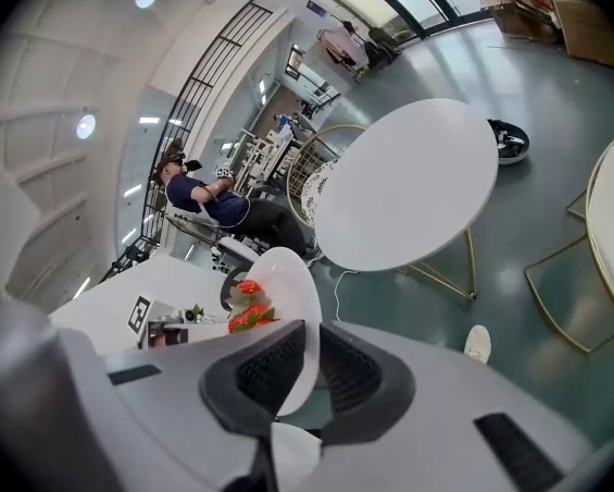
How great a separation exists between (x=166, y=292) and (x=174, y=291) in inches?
5.99

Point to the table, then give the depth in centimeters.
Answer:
[409,185], 27.0 centimeters

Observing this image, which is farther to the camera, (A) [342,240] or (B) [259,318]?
(A) [342,240]

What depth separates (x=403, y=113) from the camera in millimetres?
344

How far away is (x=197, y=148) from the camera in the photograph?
135.64 inches

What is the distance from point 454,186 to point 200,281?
4.017 metres

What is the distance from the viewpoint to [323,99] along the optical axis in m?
4.492

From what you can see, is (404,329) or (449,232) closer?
(449,232)

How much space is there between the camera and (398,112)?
364 mm

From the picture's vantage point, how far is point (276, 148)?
7.110ft

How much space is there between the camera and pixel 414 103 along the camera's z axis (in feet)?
1.038

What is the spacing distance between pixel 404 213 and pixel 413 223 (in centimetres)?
3.0

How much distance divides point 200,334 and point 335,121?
4285mm

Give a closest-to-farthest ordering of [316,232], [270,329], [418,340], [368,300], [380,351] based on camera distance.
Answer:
1. [380,351]
2. [270,329]
3. [316,232]
4. [418,340]
5. [368,300]

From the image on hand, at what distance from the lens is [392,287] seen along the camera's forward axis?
34.26 inches

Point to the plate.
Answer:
[286, 306]

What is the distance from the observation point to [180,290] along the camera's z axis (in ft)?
8.913

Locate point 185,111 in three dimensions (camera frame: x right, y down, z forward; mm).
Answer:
(-3131, -3401, 2912)

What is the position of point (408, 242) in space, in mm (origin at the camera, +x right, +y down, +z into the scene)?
(159, -6, 233)
